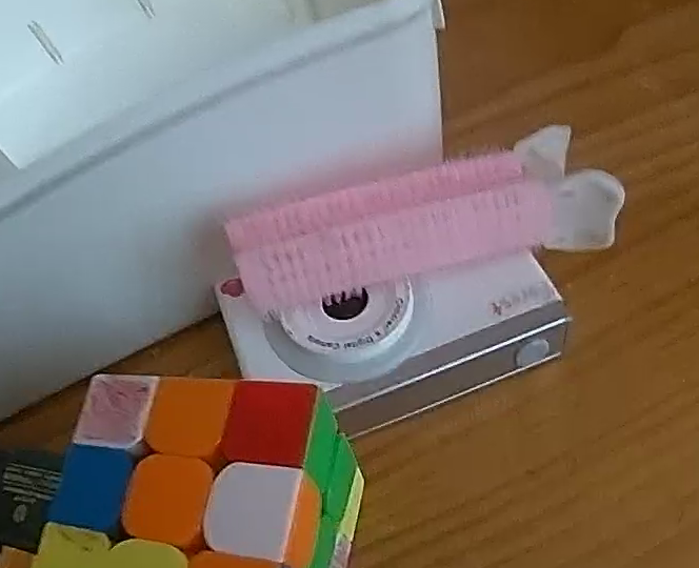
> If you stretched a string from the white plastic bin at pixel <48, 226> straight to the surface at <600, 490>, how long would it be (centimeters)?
15.7 cm
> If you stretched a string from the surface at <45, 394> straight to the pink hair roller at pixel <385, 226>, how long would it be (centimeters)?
12.9 cm
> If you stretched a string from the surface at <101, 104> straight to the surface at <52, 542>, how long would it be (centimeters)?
25.1 cm
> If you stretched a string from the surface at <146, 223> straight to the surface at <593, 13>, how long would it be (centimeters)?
24.3 cm
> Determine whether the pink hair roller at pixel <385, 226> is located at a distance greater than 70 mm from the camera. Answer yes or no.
Yes
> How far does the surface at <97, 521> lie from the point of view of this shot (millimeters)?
117 mm
